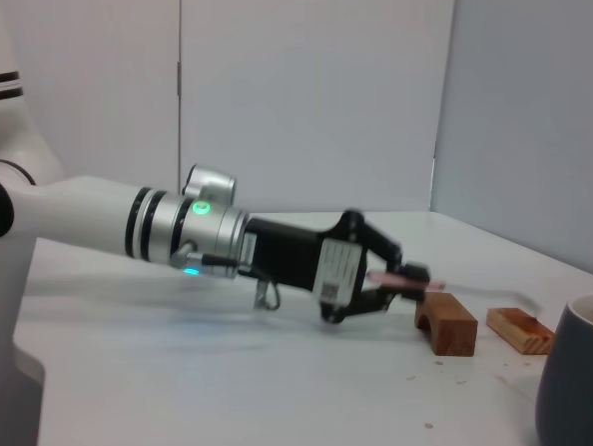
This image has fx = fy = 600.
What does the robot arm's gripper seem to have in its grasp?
A thin, pinkish, blurry object

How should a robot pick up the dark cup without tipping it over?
Grip its sides gently, keeping it upright

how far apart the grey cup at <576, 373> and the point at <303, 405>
Approx. 6.1 inches.

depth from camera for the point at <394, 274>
Approx. 18.1 inches.

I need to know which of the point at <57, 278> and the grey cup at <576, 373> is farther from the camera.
The point at <57, 278>.

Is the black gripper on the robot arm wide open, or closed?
Mostly closed

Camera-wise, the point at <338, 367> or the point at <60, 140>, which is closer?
The point at <338, 367>.

